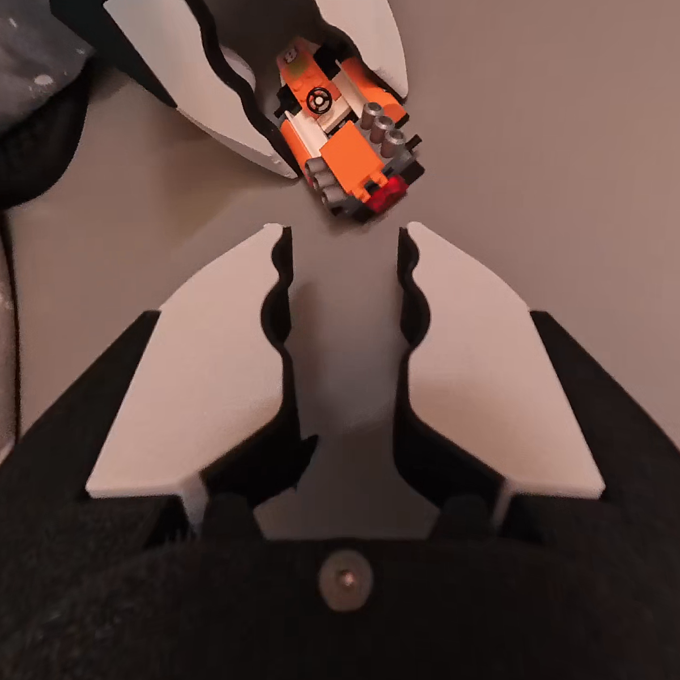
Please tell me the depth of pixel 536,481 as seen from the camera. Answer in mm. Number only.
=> 67
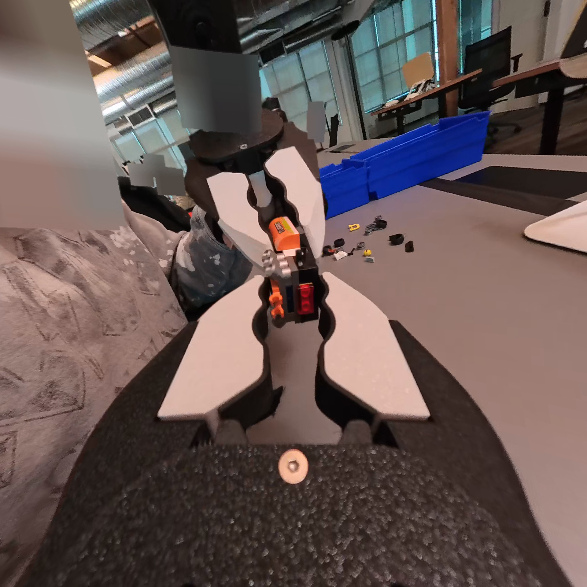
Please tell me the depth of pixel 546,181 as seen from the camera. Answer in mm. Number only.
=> 418
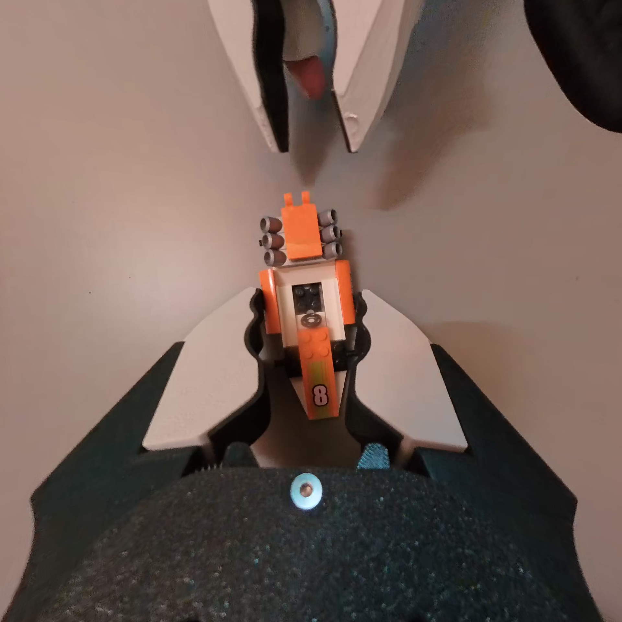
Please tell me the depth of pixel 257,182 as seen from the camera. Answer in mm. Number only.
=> 149
